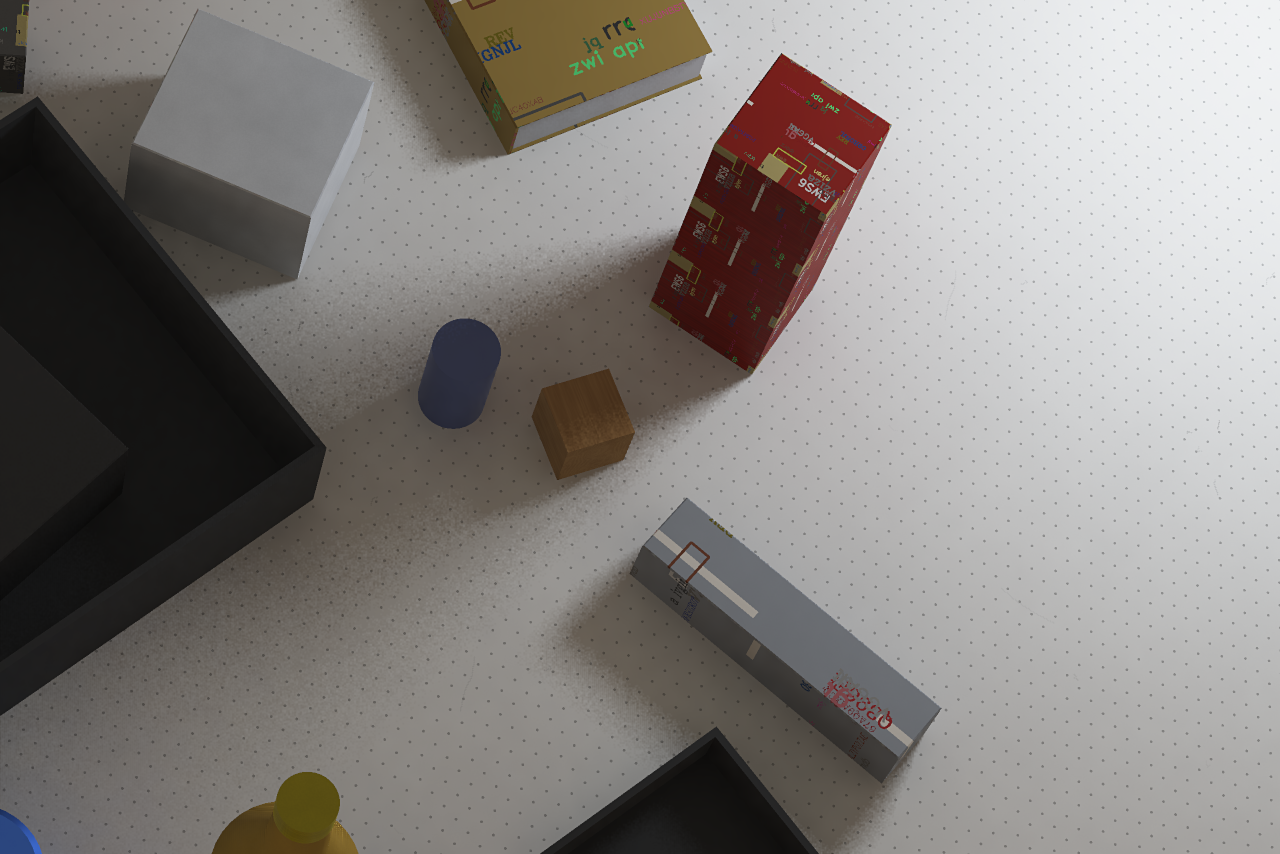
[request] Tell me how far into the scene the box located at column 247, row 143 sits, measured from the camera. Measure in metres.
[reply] around 2.43 metres
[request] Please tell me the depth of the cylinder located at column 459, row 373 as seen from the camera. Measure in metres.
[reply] around 2.42 metres
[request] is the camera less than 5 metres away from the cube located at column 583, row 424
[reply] yes
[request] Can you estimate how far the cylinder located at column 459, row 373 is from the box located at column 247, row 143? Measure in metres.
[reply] around 0.17 metres
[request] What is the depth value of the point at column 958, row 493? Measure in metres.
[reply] around 2.51 metres
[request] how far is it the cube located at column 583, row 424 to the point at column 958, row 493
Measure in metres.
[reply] around 0.23 metres
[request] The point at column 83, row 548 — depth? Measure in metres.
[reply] around 2.41 metres
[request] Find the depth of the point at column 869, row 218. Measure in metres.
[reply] around 2.57 metres
